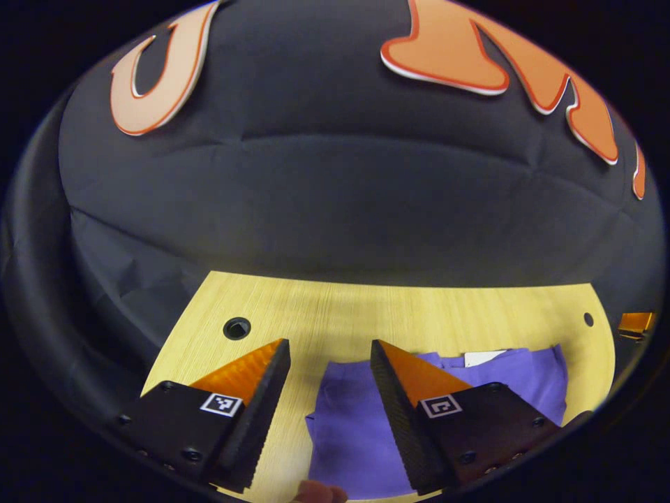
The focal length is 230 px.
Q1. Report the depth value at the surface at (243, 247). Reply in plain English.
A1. About 15.0 inches from the camera.

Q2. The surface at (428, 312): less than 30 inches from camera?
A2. Yes.

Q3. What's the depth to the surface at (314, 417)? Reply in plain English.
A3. Depth: 8.9 inches.

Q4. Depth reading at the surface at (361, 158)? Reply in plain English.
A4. 8.6 inches from the camera.

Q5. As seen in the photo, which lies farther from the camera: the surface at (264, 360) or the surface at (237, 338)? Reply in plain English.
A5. The surface at (237, 338) is deeper.

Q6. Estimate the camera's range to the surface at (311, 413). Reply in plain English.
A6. Roughly 9.2 inches from the viewpoint.

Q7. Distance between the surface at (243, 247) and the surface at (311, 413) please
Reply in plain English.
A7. 13.1 inches or so.

